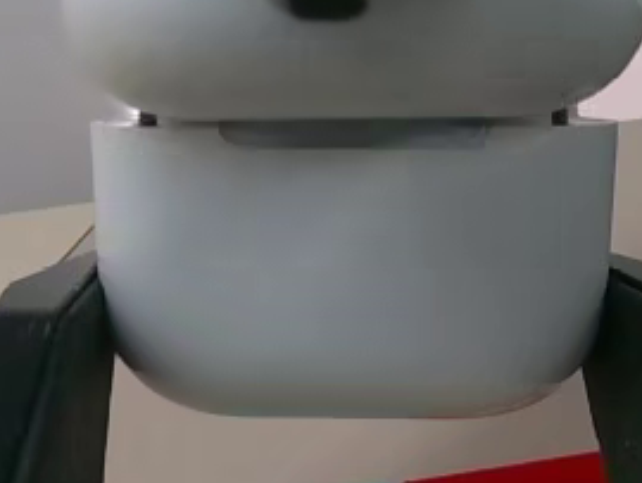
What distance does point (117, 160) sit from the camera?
84mm

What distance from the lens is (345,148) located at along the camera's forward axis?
3.26 inches

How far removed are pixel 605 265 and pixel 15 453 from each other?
0.179 feet

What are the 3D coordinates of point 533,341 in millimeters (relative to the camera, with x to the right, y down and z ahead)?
(19, 9, 87)

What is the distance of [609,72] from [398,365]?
3.1 cm

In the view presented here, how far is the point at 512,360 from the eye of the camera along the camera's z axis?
0.286 ft

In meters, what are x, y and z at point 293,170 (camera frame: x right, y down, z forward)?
(-0.003, -0.006, 0.083)

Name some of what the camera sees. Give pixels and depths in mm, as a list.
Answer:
- white case (353, 234): 84 mm

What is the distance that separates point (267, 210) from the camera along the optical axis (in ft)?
0.275

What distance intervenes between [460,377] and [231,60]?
36 millimetres

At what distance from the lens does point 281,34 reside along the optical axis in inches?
2.92

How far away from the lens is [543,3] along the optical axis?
2.92 inches

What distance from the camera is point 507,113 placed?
81 mm

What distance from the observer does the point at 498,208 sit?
8.4cm
